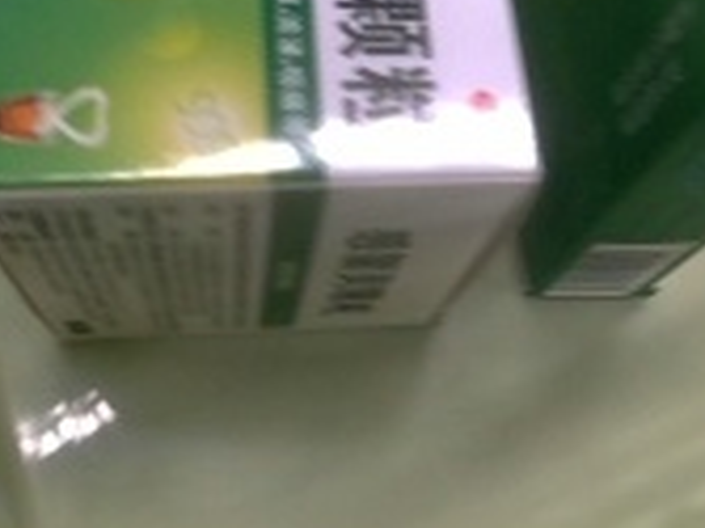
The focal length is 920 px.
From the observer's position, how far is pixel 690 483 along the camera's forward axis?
7.23 inches

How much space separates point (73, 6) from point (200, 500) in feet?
0.315

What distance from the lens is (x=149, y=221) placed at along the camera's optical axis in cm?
12.2

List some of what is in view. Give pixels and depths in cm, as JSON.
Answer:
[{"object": "green-and-white medicine box", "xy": [242, 19], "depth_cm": 12.0}]

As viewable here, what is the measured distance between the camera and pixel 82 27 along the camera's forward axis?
11.7 cm

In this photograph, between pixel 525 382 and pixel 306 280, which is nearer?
pixel 306 280

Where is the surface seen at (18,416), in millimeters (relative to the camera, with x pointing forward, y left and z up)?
(175, 63, -28)

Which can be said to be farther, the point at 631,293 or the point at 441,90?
the point at 631,293

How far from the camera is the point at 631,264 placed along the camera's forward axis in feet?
0.575

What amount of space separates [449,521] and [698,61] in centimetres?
9.9

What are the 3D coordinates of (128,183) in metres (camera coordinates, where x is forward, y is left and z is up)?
(0.113, 0.028, 0.010)

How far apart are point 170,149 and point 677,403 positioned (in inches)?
4.86

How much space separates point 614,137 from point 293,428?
8.2 cm

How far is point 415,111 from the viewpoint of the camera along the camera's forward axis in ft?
0.390

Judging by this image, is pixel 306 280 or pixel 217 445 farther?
pixel 217 445

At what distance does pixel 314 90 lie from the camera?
0.388ft

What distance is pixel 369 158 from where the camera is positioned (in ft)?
0.381

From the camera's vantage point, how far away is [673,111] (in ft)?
0.411
